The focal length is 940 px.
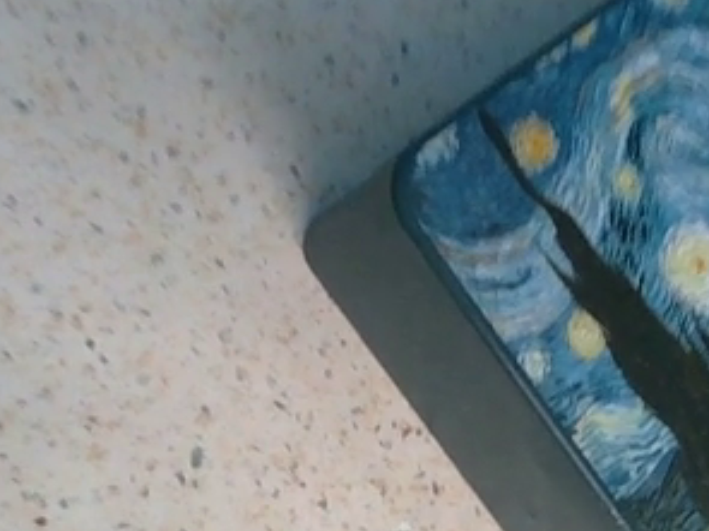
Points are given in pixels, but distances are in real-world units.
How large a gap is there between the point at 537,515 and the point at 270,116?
0.452ft

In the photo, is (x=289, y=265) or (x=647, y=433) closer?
(x=647, y=433)

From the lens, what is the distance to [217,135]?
274mm

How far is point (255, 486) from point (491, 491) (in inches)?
2.64

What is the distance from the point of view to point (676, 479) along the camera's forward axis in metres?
0.221

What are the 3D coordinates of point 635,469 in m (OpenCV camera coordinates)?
(0.066, 0.048, 0.218)

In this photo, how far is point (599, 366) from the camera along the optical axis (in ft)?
0.719

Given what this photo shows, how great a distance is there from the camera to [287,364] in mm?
270

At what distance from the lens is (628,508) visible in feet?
0.706

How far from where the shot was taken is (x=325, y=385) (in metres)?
0.273

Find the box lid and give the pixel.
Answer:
(695,296)

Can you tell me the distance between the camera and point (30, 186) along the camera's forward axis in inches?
9.99

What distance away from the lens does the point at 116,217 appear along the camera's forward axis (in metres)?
0.260

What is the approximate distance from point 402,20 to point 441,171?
0.107m

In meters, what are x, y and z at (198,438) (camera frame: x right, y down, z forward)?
(-0.042, 0.047, 0.258)

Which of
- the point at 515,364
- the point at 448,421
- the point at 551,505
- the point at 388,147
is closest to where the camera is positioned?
the point at 515,364

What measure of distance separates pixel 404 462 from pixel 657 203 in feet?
0.348
